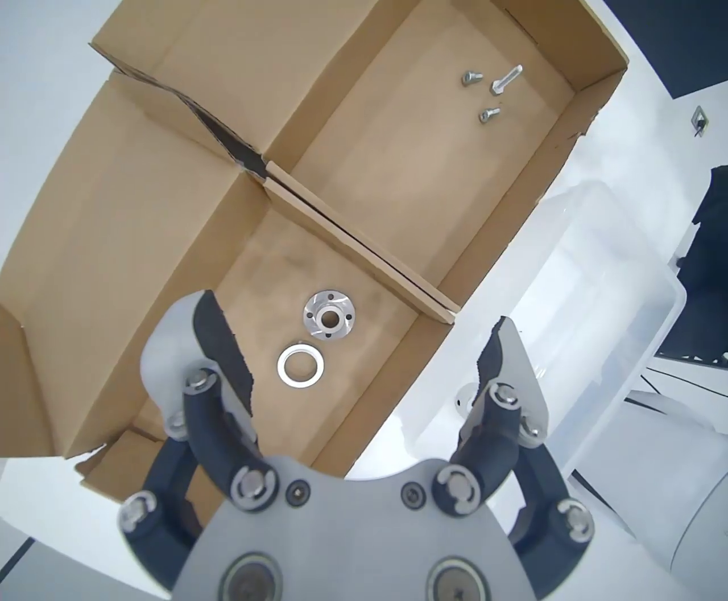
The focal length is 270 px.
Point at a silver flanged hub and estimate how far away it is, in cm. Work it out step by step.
Location: (330, 313)
Edge pixels: (303, 315), (355, 315)
Size in pixels = 355 - 303 = 52 px
True size ≈ 5.6 cm
Depth = focal length * true size / size in pixels = 270 * 5.6 / 52 = 29.1 cm
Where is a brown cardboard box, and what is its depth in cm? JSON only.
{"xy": [266, 155], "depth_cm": 20.9}
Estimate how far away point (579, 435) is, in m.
0.295
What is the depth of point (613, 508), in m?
0.361
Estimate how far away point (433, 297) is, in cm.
24.7
